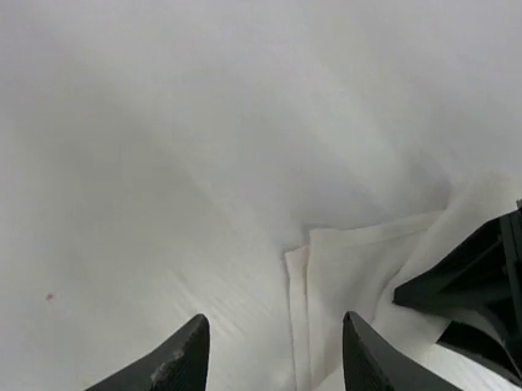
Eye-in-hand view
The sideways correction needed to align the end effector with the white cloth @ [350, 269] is 4.8cm right.
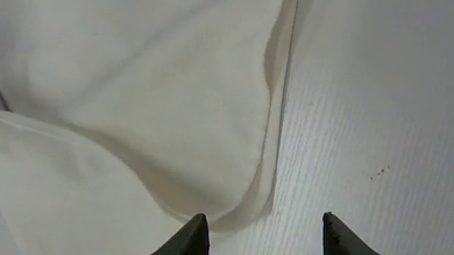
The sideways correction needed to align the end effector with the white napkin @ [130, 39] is 9.8cm left.
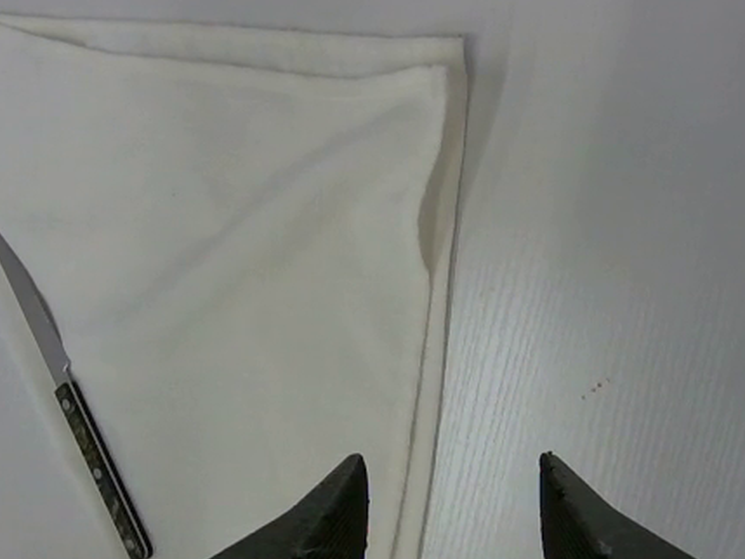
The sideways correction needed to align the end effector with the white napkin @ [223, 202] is 11.3cm left.
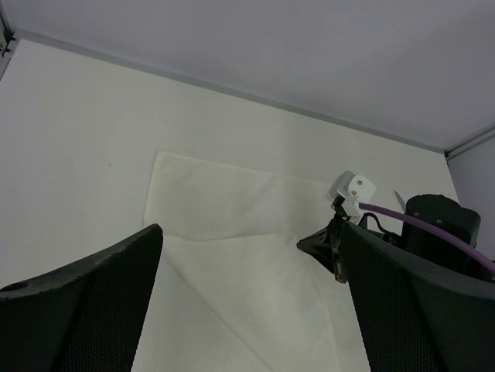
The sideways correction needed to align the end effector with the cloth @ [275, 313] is 4.4cm right.
